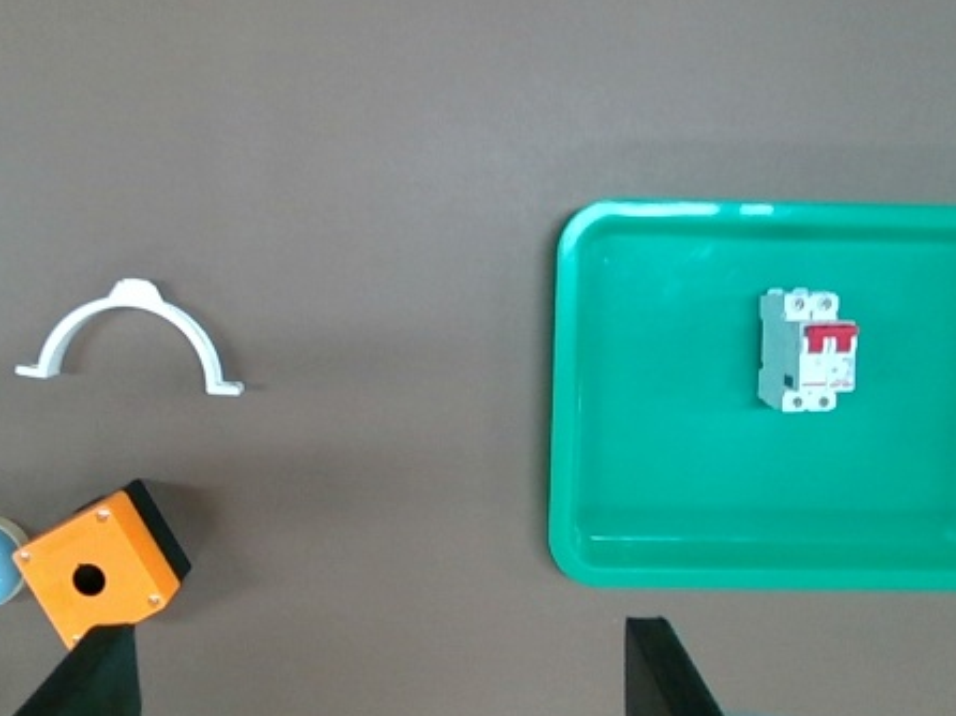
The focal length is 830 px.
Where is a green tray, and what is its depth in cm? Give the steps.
Position in the image: (684, 485)
Edge pixels: (797, 586), (805, 204)
Span in pixels = √((805 - 797)² + (586 - 204)²) = 382 px
Real span ≈ 26.0 cm
Distance = focal length × real span / span in pixels = 830 × 26.0 / 382 = 56.5 cm
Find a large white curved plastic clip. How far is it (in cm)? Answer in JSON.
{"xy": [142, 296], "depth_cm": 55.9}
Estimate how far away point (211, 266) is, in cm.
57.0
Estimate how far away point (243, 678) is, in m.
0.601
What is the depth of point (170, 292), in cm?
57.2
